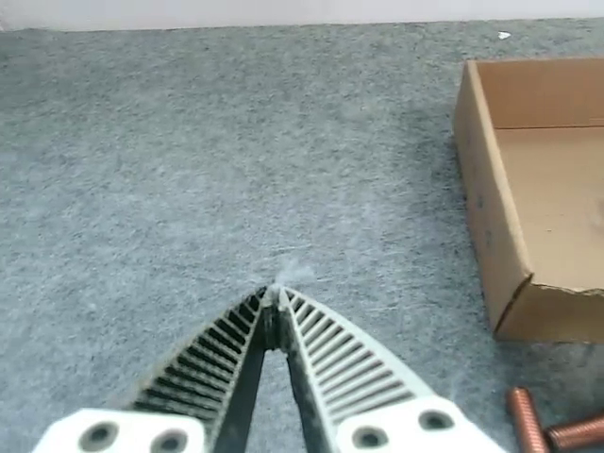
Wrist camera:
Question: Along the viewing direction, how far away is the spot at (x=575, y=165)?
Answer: Approx. 0.259 m.

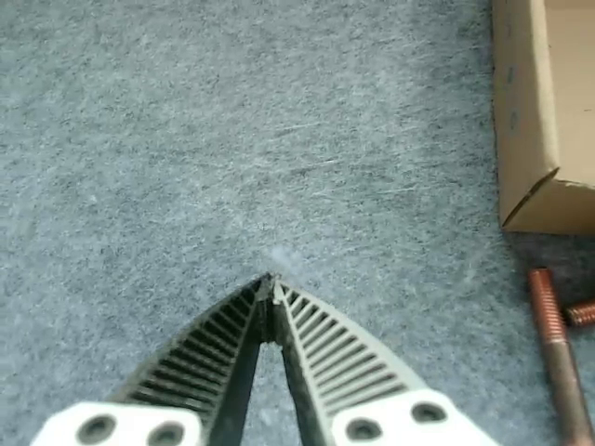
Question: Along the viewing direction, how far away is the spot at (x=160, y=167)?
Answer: Approx. 0.226 m.

